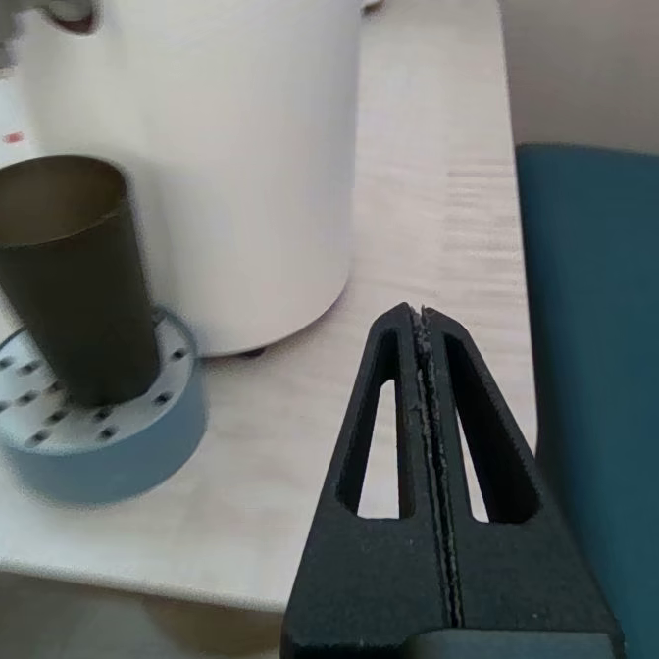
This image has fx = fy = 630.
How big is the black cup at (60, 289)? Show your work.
Physical size ≈ 12.9 cm
Edge pixels: (34, 158), (83, 405)
Size in the image = √((83 − 34)² + (405 − 158)²) = 252 px
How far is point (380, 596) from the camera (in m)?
0.069
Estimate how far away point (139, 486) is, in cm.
36.0
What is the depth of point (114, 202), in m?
0.320
